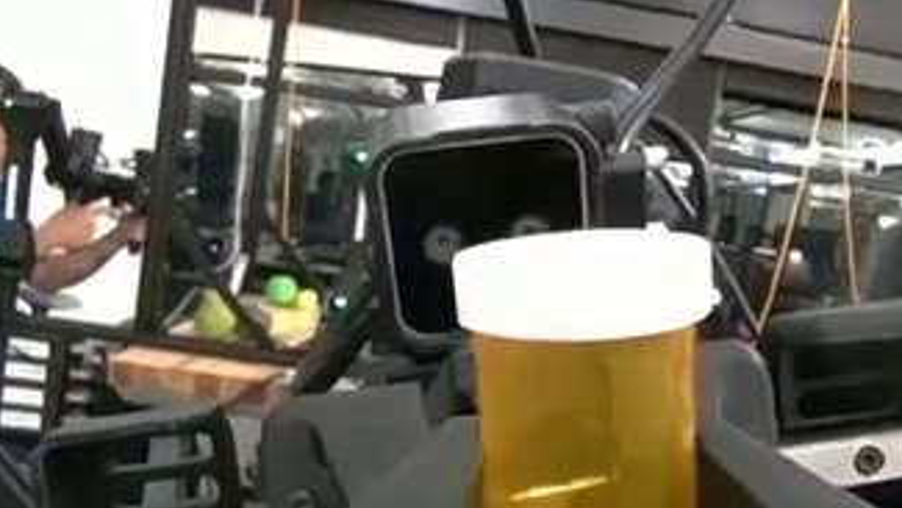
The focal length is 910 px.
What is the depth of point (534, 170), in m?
0.186
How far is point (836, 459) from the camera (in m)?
0.181
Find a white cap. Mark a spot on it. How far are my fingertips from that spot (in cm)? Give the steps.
Where the fingertips would meet: at (609, 467), depth ≈ 10.9 cm
White cap: at (586, 287), depth ≈ 8.7 cm
Ahead = object depth - fingertip depth = 8.7 - 10.9 = -2.2 cm
Right of the fingertips ≈ -0.4 cm
Down from the fingertips ≈ -2.1 cm
Straight-line distance = √(ahead² + right² + down²) = √((-2.2)² + (-0.4)² + (-2.1)²) = 3.1 cm
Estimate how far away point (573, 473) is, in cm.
8.7
